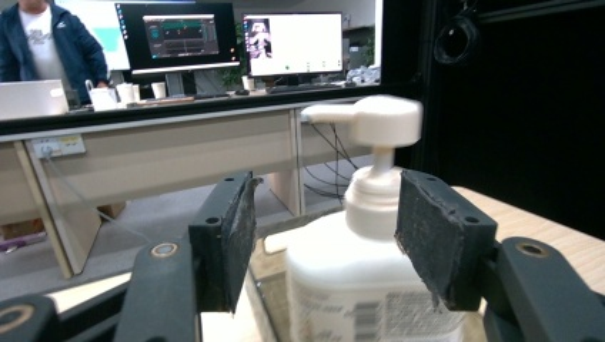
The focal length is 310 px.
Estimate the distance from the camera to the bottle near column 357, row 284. 0.15 meters
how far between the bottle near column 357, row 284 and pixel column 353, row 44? 6.10 meters
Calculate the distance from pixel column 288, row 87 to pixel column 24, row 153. 1.33 meters
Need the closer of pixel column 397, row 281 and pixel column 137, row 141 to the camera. Pixel column 397, row 281
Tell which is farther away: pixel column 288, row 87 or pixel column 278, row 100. Pixel column 288, row 87
